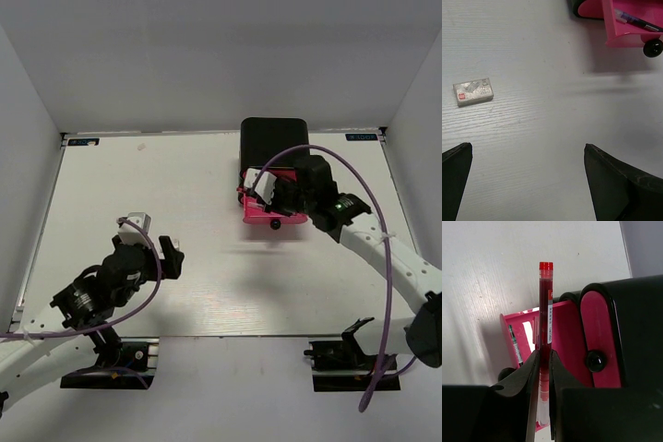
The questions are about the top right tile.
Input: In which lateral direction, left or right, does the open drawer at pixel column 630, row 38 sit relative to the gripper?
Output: For the open drawer at pixel column 630, row 38, it's right.
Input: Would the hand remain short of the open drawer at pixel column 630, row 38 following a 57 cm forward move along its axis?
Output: no
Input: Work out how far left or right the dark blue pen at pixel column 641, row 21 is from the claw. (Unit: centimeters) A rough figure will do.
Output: Something like 19 cm right.
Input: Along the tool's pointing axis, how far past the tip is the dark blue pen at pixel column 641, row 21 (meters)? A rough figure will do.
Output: Looks like 0.29 m.
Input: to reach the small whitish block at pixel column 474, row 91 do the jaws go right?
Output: no
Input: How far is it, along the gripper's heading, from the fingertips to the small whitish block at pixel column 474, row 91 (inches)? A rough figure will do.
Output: Estimated 6 in.
